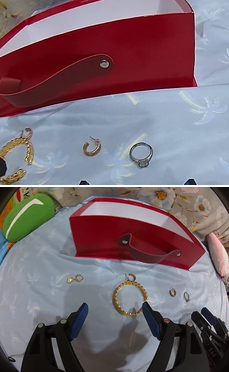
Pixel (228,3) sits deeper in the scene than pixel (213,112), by 187 mm.
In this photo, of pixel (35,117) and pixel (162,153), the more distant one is pixel (35,117).
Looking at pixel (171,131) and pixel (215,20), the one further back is pixel (215,20).
